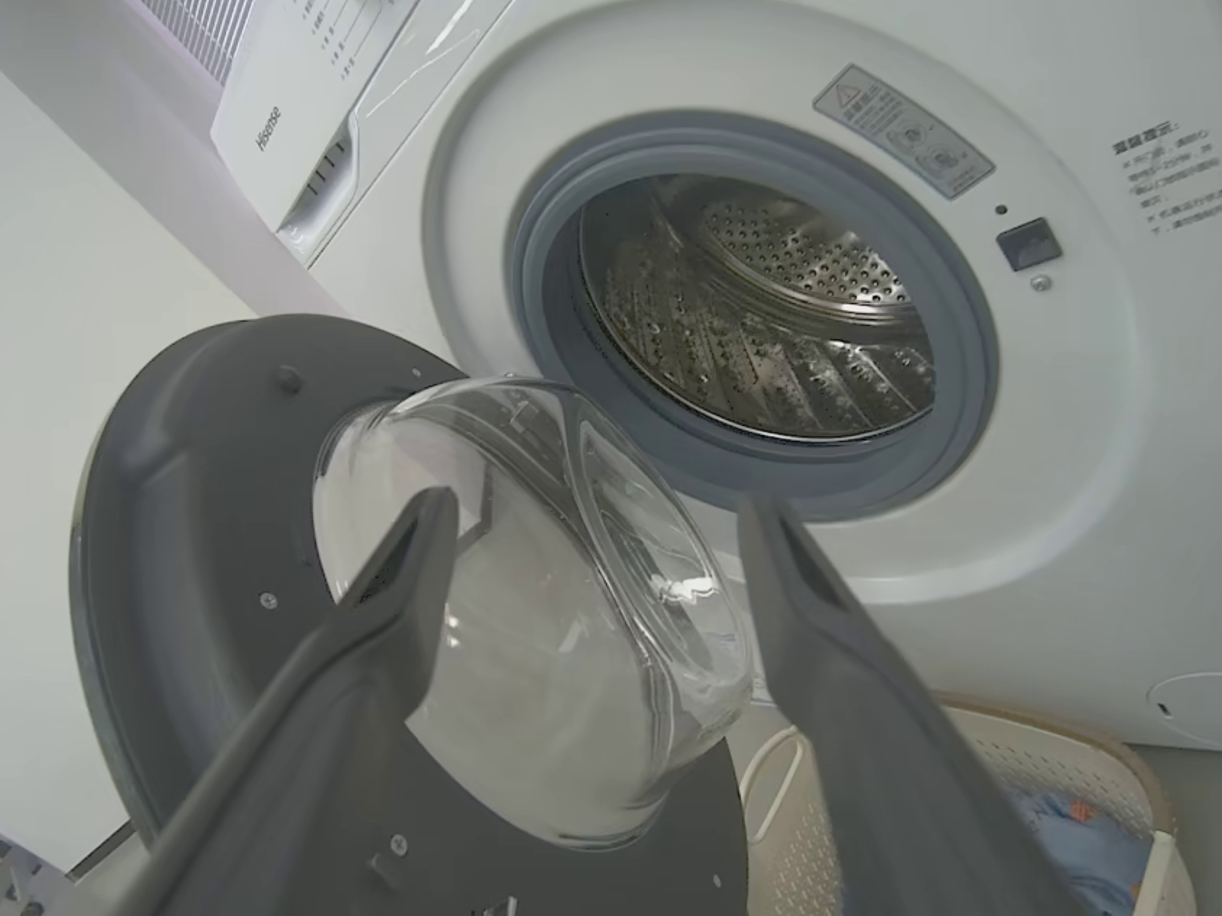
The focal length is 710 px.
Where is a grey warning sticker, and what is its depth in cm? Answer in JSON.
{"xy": [860, 99], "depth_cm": 32.0}
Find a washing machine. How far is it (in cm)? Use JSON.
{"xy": [783, 157], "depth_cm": 35.2}
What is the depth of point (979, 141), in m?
0.31
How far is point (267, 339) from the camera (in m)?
0.34
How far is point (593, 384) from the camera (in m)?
0.58
